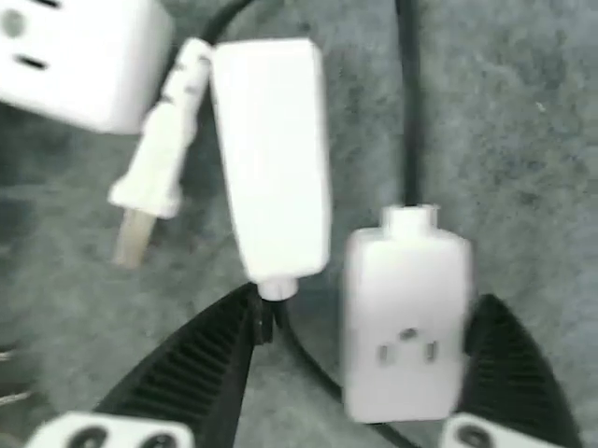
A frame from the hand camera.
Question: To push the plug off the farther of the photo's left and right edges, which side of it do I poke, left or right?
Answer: left

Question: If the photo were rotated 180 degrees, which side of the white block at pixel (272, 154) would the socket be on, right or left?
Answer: left

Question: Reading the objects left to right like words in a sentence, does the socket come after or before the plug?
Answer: after

